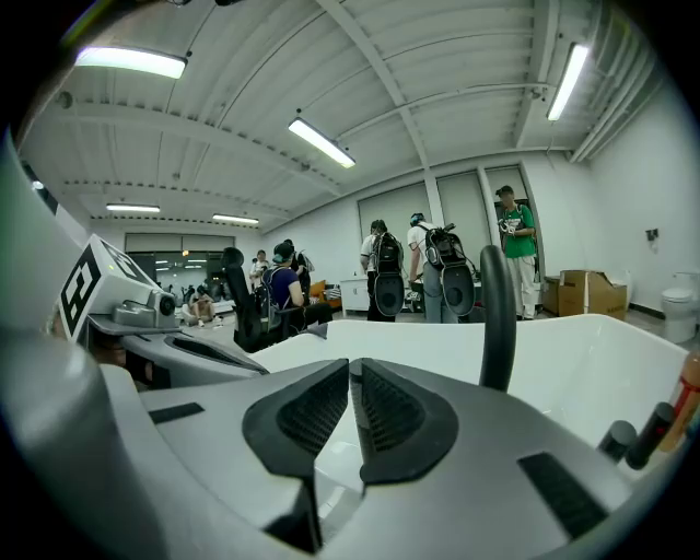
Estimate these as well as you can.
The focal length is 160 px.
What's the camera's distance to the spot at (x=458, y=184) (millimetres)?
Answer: 2583 millimetres
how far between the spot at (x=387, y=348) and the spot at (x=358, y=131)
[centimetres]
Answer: 277.6 centimetres
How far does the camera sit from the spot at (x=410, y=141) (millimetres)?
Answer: 2166 millimetres
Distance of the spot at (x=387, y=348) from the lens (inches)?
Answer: 27.0 inches
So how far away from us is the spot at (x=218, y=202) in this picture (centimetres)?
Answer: 296.0 centimetres
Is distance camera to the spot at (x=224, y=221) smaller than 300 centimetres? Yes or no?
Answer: no
